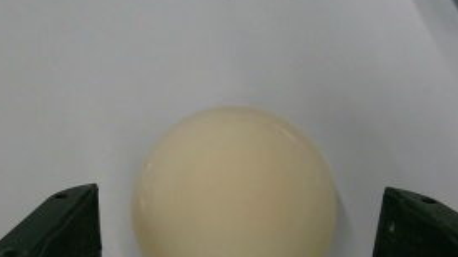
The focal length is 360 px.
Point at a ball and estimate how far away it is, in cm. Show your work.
Position in the image: (233, 206)
Endpoints: (132, 209), (335, 209)
Span in pixels = 335 - 132 = 203 px
Real span ≈ 6.5 cm
Depth = focal length * real span / span in pixels = 360 * 6.5 / 203 = 11.5 cm
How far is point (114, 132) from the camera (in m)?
0.15
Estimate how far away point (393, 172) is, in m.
0.15
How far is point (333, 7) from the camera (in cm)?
15.8
